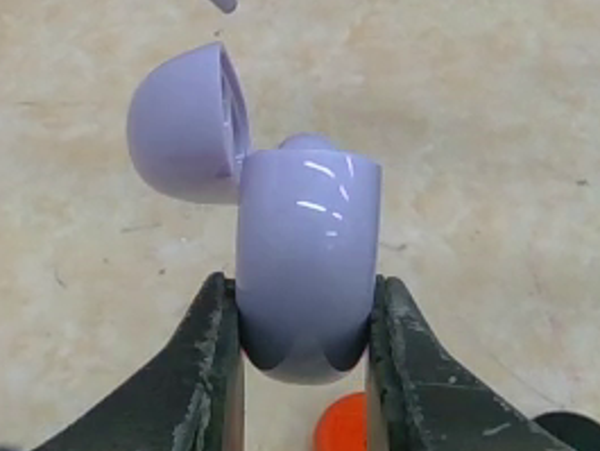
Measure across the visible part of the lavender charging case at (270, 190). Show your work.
Physical span ≈ 4.9 cm
Edges: (190, 53), (364, 348)
Apparent span = √((364 - 190)² + (348 - 53)²) = 342 px
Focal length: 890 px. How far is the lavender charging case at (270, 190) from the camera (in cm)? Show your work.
Distance = focal length · physical span / apparent span = 890 · 4.9 / 342 = 12.8 cm
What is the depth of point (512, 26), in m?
0.646
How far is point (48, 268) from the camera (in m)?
0.502
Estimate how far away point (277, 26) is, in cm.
66.9
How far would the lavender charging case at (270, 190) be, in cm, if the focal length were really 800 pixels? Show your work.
Distance = focal length · physical span / apparent span = 800 · 4.9 / 342 = 11.5 cm
